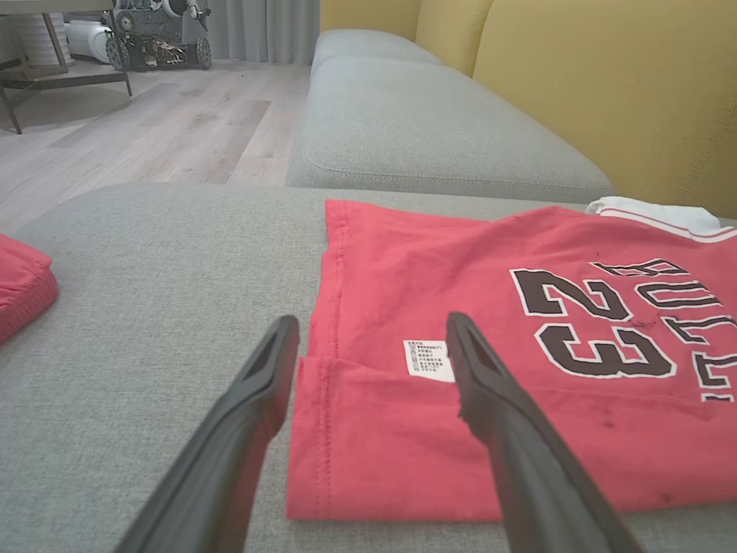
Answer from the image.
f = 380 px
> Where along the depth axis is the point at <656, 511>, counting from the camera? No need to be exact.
6 in
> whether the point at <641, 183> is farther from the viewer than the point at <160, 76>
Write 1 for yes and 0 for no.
0
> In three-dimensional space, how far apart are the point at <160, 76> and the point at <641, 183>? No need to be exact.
114 in
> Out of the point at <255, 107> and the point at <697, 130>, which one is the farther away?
the point at <255, 107>
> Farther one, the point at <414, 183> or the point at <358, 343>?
the point at <414, 183>
